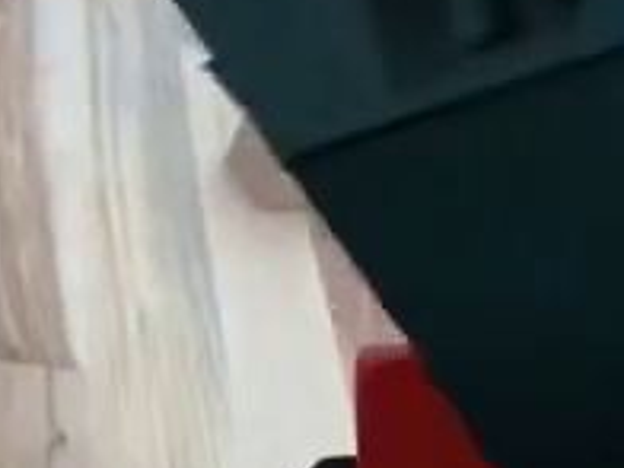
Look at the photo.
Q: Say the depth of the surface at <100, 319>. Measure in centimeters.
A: 31.4 centimeters.
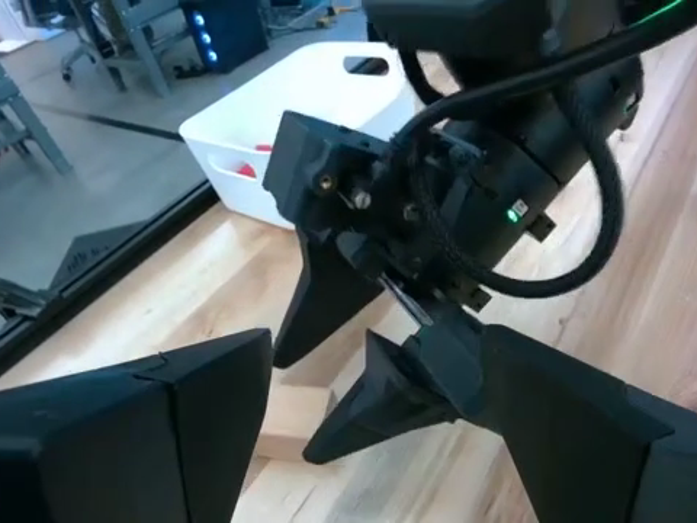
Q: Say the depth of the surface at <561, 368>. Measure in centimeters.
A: 8.1 centimeters.
